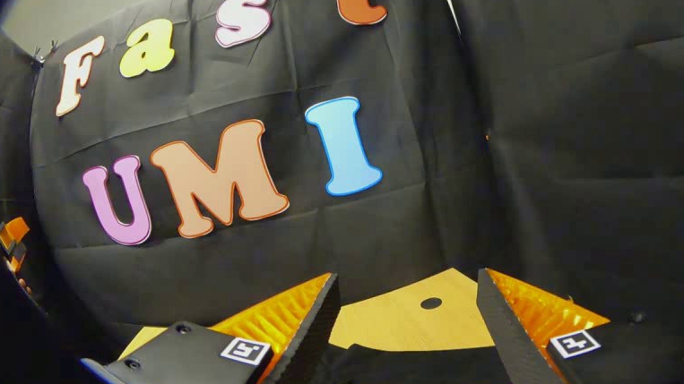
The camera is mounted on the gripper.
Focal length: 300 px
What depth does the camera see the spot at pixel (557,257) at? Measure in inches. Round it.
32 in
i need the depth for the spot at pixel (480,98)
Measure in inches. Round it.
37 in
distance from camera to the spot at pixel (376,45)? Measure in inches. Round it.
34 in
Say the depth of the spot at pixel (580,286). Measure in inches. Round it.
28 in
